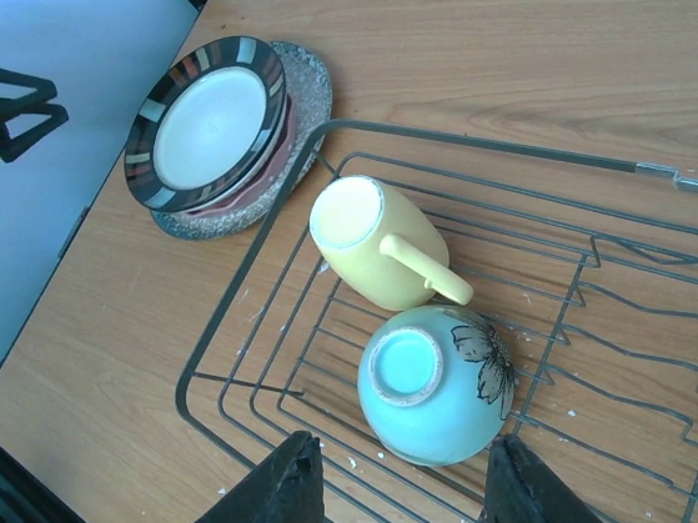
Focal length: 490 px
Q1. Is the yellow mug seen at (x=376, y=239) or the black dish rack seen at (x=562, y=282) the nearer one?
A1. The yellow mug.

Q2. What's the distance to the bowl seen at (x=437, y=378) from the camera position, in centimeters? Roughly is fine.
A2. 31 centimeters.

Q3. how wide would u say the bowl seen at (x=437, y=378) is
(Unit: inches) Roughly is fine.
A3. 4 inches.

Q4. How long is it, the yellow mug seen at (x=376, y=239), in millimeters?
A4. 117 millimeters.

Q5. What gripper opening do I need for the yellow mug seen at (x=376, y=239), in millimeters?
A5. 74 millimeters.

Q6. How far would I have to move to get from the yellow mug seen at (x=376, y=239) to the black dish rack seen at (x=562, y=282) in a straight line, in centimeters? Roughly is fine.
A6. 16 centimeters.

